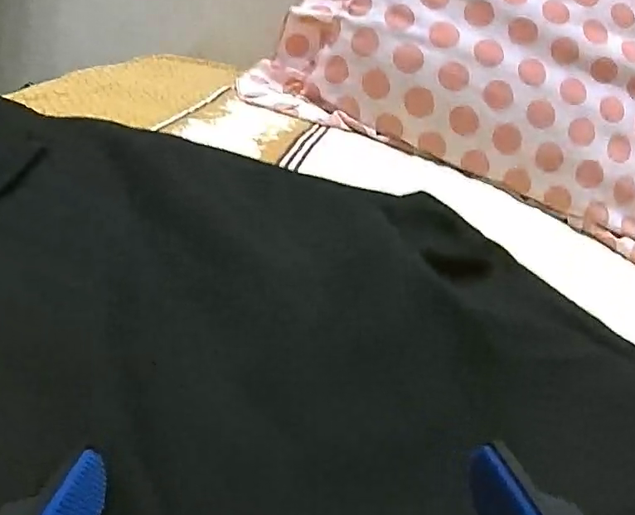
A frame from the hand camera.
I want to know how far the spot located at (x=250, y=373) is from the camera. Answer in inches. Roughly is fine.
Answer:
The spot located at (x=250, y=373) sits 6 in from the camera.
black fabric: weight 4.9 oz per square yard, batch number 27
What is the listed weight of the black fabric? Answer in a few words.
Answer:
4.9 oz per square yard
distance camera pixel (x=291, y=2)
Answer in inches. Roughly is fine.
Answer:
The distance between the camera and pixel (x=291, y=2) comes out to 23 in.
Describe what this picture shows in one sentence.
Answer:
A large piece of black fabric is spread out in front of a pillow with pink polka dots, with white and tan fabric behind it and two blue gripper tips at the bottom edge.
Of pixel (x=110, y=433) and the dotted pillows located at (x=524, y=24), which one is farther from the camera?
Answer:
Depth comparison of the dotted pillows located at (x=524, y=24) and pixel (x=110, y=433): the farther is the dotted pillows located at (x=524, y=24).
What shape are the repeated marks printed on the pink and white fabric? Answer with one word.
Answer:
Circle
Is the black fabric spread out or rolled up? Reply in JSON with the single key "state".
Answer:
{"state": "spread out"}
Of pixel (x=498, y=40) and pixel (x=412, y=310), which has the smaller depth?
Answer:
Out of pixel (x=498, y=40) and pixel (x=412, y=310), closest to the camera is pixel (x=412, y=310).
